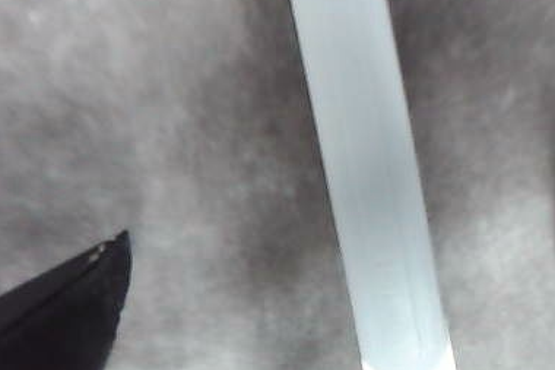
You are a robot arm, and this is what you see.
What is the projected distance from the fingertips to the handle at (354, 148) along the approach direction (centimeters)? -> Around 1.5 centimeters
